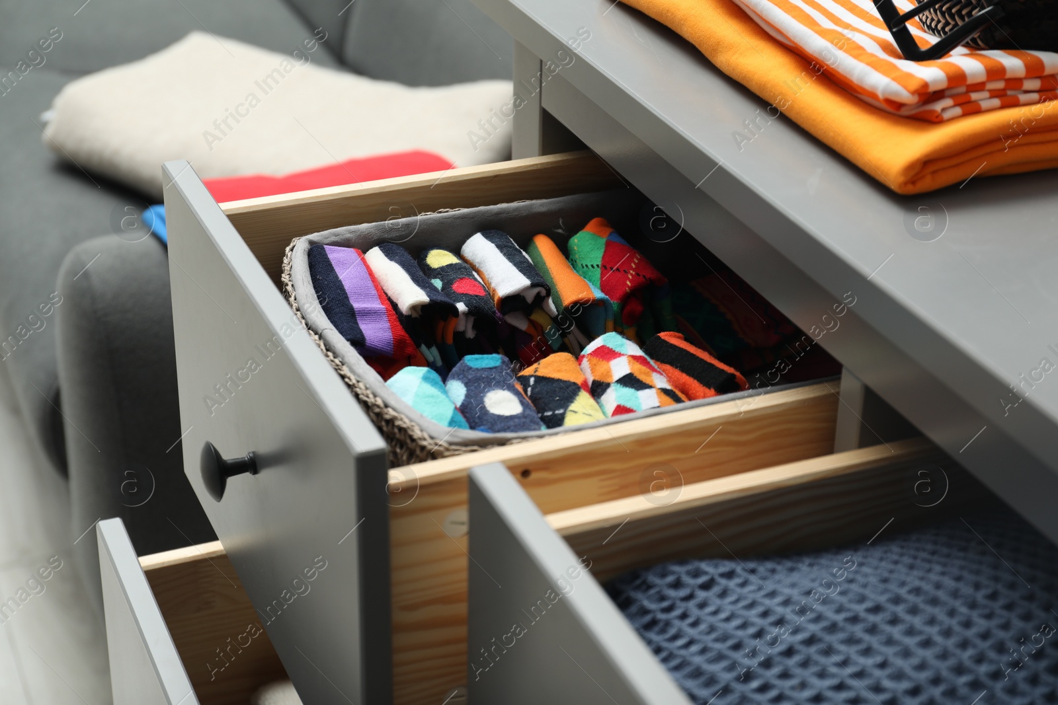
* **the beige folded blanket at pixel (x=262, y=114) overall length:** 19.8 inches
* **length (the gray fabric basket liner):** 14.0 inches
